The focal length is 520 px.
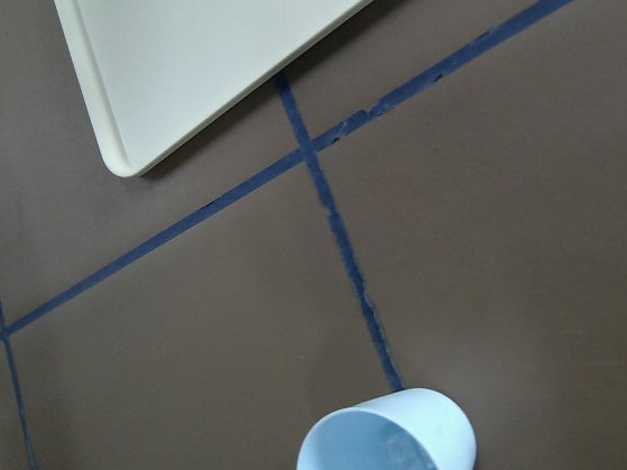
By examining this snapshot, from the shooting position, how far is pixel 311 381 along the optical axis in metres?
0.331

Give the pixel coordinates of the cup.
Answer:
(392, 439)

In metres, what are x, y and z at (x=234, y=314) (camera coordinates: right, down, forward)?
(-0.055, 0.056, 0.364)

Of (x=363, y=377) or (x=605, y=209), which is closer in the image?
(x=605, y=209)

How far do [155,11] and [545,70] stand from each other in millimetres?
299

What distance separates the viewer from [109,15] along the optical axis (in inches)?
17.30

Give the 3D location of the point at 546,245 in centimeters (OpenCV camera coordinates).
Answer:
(12.0, 0.5, 26.3)

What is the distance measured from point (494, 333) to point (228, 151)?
0.216m

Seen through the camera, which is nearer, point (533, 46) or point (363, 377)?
point (533, 46)

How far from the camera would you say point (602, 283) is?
25.0 centimetres

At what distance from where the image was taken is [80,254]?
451mm

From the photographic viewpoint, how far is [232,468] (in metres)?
0.360

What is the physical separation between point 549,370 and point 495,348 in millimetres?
28

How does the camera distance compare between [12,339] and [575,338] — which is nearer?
[575,338]

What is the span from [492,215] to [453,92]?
7.3 cm

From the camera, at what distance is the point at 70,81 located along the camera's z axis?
0.465 metres

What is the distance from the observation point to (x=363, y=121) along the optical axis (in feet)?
1.045

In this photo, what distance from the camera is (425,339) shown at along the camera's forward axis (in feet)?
0.965
